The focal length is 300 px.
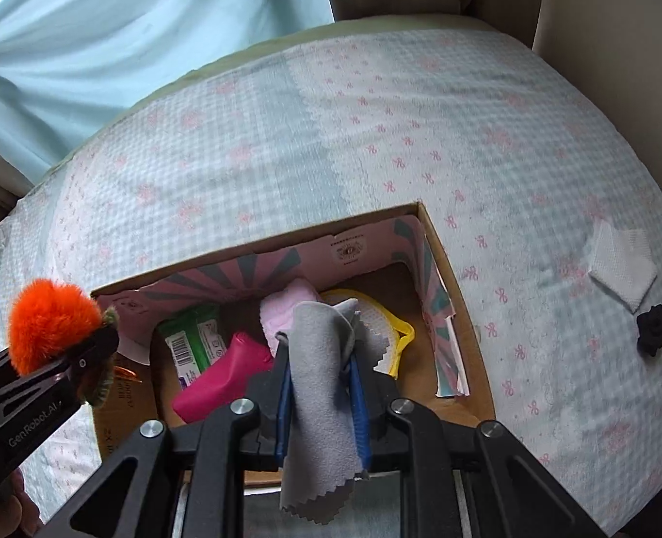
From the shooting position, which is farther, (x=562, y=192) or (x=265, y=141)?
(x=265, y=141)

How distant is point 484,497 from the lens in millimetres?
45

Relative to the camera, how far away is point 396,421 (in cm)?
7.0

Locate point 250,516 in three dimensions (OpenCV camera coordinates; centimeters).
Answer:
(-7.9, 25.0, 21.5)

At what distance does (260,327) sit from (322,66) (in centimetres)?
43.6

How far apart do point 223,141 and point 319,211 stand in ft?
0.680

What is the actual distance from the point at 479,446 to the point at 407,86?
0.461 m

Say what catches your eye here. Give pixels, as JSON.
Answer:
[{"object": "folded grey cloth", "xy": [318, 380]}]

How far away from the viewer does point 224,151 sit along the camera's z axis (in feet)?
1.275

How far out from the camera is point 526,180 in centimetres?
29.7

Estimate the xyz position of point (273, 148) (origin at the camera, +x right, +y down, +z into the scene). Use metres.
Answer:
(-0.076, -0.162, 0.373)

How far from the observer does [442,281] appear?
18.8cm

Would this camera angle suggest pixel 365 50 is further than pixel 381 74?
Yes

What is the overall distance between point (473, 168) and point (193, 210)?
0.360 meters

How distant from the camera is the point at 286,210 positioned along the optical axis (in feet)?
1.104

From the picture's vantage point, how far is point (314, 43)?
0.461m

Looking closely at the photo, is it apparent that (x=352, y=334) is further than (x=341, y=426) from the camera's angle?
Yes

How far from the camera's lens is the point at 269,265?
235mm
